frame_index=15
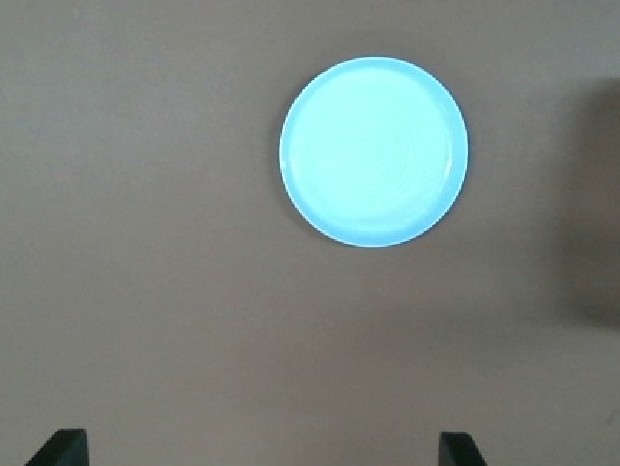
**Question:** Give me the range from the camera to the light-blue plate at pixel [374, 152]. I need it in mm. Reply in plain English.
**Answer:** It's 599 mm away.

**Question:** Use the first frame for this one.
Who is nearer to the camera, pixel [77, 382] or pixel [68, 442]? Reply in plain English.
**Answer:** The closer one is pixel [68, 442].

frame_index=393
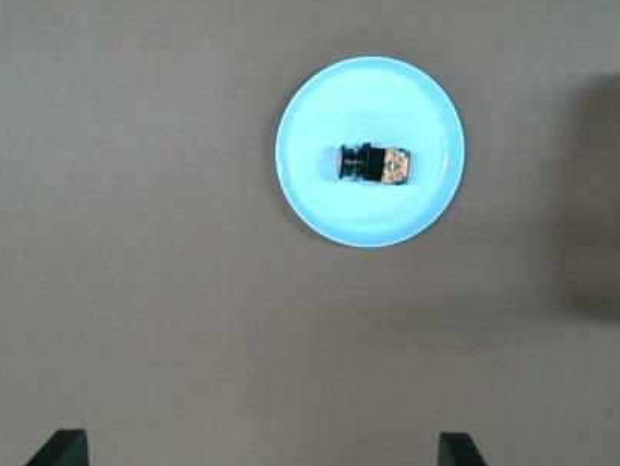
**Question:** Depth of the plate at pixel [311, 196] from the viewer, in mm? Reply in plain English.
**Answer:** Somewhere near 603 mm.

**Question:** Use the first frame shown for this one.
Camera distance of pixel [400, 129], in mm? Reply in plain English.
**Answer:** 597 mm from the camera.

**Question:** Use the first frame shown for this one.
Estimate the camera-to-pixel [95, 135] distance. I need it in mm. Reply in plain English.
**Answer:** Roughly 600 mm from the viewpoint.

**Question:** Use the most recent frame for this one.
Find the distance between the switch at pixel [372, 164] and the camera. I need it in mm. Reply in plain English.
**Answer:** 574 mm or so.

